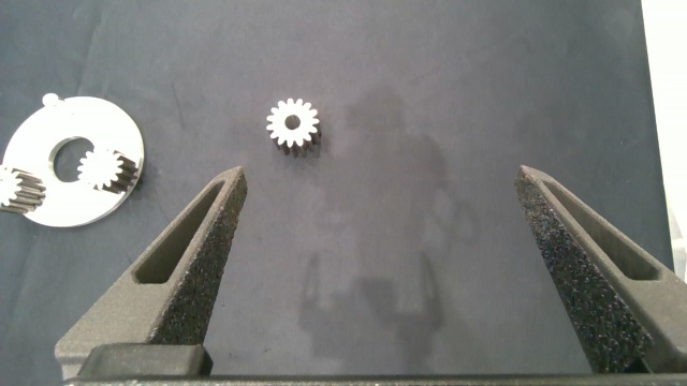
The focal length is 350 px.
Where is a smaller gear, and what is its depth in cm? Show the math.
Location: (108, 169)
Endpoints: (103, 190), (111, 151)
Apparent size = √((111 − 103)² + (190 − 151)²) = 40 px
Real size ≈ 3.7 cm
Depth = focal length × real size ÷ apparent size = 350 × 3.7 ÷ 40 = 32.4 cm
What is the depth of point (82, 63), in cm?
39.0
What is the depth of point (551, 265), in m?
0.104
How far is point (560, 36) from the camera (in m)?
0.388
